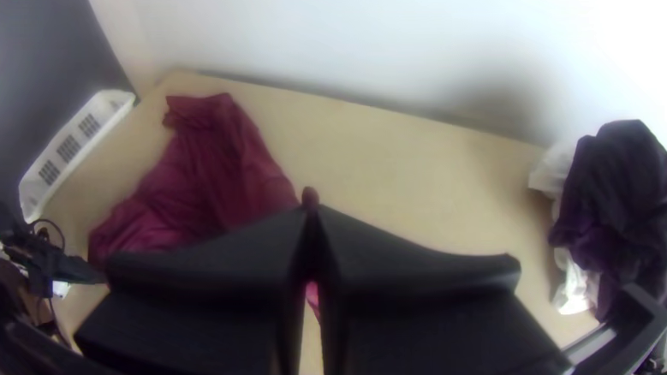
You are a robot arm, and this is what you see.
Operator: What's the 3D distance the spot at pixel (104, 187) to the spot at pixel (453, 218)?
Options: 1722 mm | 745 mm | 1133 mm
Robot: 745 mm
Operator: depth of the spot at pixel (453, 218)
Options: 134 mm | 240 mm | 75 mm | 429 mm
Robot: 429 mm
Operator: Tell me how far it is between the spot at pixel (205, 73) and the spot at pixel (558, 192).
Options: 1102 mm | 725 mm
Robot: 1102 mm
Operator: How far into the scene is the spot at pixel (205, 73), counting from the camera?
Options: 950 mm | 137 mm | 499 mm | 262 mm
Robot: 950 mm
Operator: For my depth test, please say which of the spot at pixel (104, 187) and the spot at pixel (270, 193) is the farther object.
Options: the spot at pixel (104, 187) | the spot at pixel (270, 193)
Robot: the spot at pixel (104, 187)
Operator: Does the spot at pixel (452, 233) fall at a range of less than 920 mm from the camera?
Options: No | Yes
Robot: Yes
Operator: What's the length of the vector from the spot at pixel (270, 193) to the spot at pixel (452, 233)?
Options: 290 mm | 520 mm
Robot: 290 mm
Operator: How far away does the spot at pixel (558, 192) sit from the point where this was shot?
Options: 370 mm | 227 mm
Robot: 370 mm
